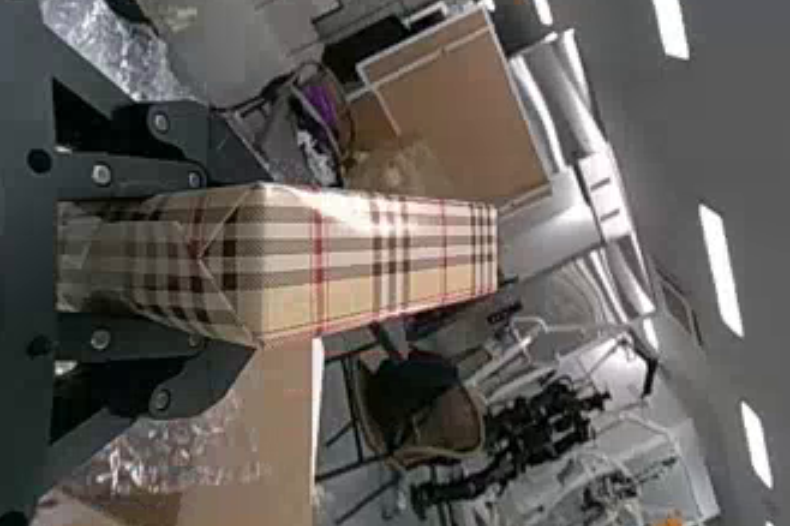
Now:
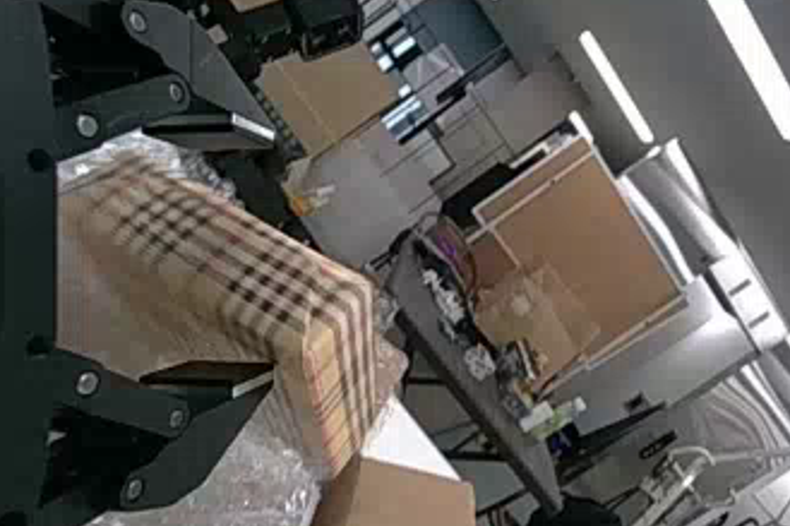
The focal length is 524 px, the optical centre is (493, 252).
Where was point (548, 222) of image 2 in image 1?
[434, 92]
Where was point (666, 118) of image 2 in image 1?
[567, 3]
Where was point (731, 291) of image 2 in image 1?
[592, 186]
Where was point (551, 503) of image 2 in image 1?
[398, 354]
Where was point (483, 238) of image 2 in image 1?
[365, 98]
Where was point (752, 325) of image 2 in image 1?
[604, 218]
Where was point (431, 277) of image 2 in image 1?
[305, 138]
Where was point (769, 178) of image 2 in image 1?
[646, 87]
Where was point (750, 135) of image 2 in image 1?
[638, 41]
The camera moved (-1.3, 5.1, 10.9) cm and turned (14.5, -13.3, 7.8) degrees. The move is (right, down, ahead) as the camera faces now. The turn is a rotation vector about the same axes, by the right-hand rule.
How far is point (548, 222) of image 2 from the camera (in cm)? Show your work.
Same point in image 1: (434, 92)
Lens distortion: small
Without the rotation = (434, 92) rotated by (-14.5, 13.3, -7.8) degrees = (545, 231)
Shift in y = 231 − 222 = 9 px, too small to triangulate
Estimated depth ≈ 355.5 cm
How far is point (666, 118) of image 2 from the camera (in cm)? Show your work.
Same point in image 1: (567, 3)
Lens distortion: small
Without the rotation = (567, 3) rotated by (-14.5, 13.3, -7.8) degrees = (660, 127)
Shift in y = 127 − 118 = 9 px, too small to triangulate
Estimated depth ≈ 481.1 cm
